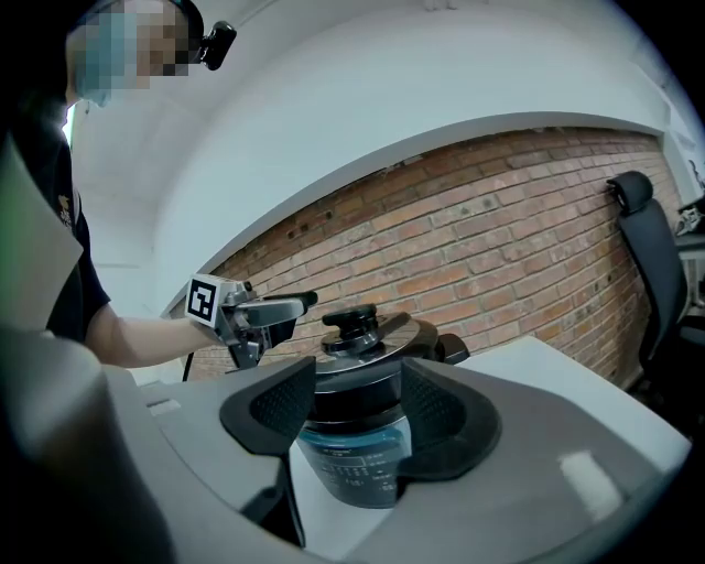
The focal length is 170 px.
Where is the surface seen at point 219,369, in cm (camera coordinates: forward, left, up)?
(93.1, 99.4, -68.0)

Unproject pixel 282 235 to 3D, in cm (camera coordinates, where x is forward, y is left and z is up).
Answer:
(69.6, 32.3, 18.7)

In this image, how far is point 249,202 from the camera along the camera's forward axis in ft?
1.929

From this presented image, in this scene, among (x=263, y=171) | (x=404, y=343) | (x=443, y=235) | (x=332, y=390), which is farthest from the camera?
(x=263, y=171)

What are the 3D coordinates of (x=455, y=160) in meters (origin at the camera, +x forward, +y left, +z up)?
(0.458, -0.349, 0.407)

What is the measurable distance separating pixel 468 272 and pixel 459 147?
0.454m

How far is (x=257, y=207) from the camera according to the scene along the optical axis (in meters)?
0.568

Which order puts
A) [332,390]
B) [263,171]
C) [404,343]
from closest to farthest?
[332,390] < [404,343] < [263,171]

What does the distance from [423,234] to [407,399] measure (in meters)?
0.505

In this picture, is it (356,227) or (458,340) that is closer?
(458,340)

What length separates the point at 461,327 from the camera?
46.1 centimetres

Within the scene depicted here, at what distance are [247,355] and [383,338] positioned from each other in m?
0.205

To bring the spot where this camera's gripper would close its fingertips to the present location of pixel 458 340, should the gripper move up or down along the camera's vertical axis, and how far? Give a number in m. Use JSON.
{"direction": "down", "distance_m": 0.039}

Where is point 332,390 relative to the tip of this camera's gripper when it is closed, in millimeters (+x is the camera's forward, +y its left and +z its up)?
(36, 15, -57)

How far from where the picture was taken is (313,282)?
0.638m

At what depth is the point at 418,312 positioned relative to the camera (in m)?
0.508

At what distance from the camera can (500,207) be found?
415 millimetres

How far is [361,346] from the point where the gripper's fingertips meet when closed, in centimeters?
11.3

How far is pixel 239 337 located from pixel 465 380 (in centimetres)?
26.2

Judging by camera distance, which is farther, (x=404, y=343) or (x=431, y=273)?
(x=431, y=273)

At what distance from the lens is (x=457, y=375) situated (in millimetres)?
66

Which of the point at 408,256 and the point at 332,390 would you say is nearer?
the point at 332,390

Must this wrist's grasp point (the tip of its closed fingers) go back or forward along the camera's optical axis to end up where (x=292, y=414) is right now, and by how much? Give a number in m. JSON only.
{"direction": "back", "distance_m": 0.042}

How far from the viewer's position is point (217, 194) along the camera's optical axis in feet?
2.281

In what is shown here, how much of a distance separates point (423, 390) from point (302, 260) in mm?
648

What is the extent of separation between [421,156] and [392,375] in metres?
0.663

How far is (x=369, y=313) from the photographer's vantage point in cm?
23.7
